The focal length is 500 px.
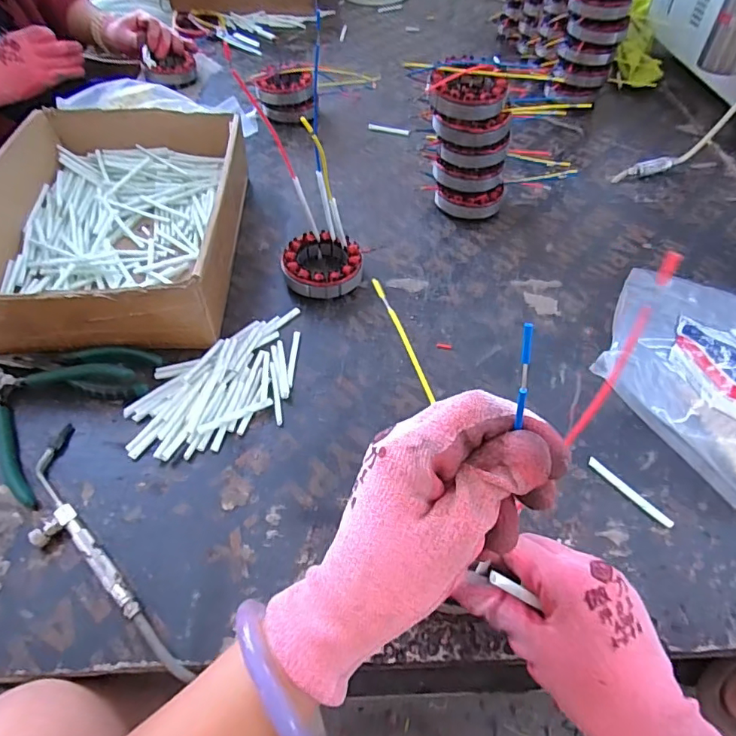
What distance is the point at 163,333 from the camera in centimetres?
46.7

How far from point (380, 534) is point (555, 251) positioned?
49.7 cm

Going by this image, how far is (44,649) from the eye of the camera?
0.342m

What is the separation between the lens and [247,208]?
2.123ft

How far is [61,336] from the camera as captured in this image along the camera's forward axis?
17.95 inches

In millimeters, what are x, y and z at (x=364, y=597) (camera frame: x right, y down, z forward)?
(-1, 91, 203)

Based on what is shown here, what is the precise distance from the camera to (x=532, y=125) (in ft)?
2.566

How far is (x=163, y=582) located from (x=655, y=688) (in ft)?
1.006

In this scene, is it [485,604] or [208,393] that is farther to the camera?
[208,393]

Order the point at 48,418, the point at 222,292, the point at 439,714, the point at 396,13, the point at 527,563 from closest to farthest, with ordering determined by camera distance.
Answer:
the point at 527,563 < the point at 48,418 < the point at 222,292 < the point at 439,714 < the point at 396,13

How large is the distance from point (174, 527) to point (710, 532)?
41.2cm

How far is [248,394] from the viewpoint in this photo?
45.5 centimetres

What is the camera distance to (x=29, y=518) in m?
0.392

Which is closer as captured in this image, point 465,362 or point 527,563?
point 527,563

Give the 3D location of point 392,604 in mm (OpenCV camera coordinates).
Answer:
(10, 93, 203)

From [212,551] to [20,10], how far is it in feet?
3.258

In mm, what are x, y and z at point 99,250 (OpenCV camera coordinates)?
(-286, -126, 537)

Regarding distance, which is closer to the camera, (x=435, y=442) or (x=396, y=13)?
(x=435, y=442)

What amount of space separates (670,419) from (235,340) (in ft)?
1.263

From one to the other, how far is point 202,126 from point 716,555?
0.689 metres

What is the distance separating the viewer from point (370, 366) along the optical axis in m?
0.484

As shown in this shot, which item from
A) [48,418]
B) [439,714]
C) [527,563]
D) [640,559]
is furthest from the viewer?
[439,714]

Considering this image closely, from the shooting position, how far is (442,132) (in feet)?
1.858
